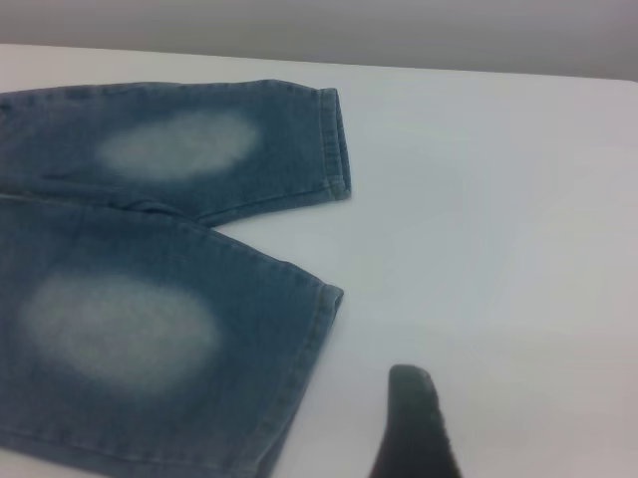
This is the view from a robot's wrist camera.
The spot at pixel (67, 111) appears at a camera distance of 27.8 in.
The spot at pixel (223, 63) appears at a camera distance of 30.2 in.
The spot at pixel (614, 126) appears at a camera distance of 25.7 in.
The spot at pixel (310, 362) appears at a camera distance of 18.6 in.
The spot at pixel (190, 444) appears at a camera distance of 16.9 in.
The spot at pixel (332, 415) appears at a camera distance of 17.8 in.
